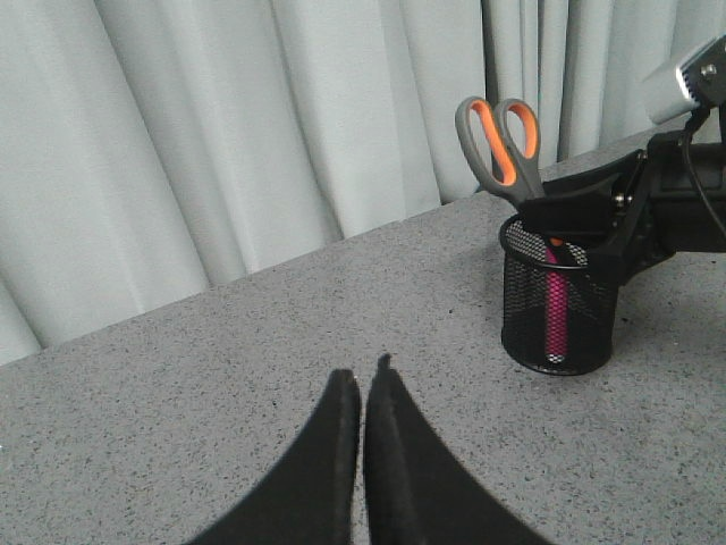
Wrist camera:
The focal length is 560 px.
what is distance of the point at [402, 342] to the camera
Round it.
0.46 m
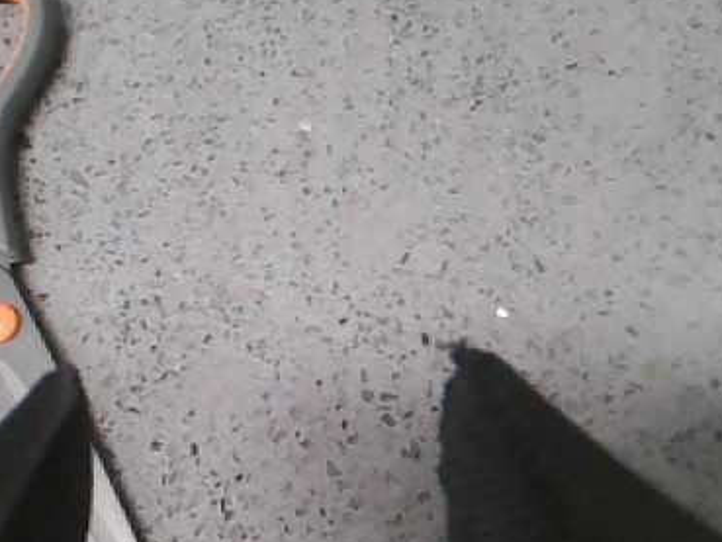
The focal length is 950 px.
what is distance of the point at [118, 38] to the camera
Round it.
0.27 m
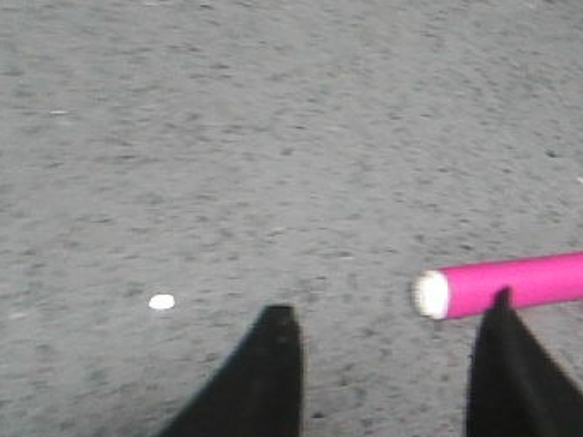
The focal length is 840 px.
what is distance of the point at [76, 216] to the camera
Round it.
0.26 m
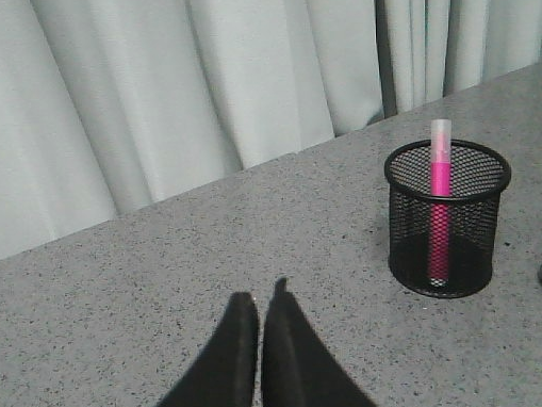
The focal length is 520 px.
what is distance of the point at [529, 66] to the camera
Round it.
0.77 m
